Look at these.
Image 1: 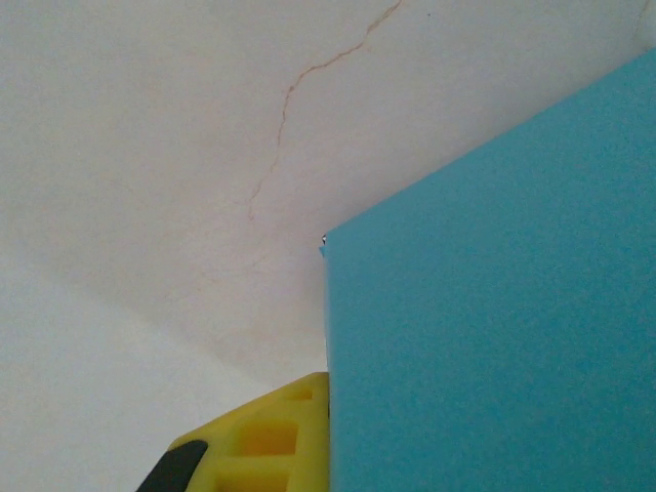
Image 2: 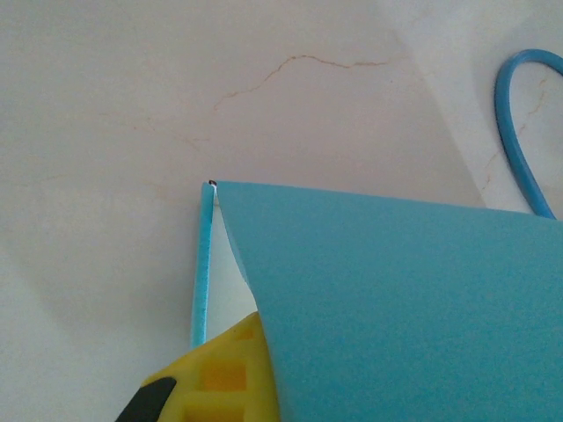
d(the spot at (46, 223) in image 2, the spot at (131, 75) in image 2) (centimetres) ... 8.6
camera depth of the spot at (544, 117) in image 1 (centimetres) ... 17.6
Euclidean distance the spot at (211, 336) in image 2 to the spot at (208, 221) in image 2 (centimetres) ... 5.5
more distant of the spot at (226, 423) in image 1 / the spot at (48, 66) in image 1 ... spot at (48, 66) in image 1
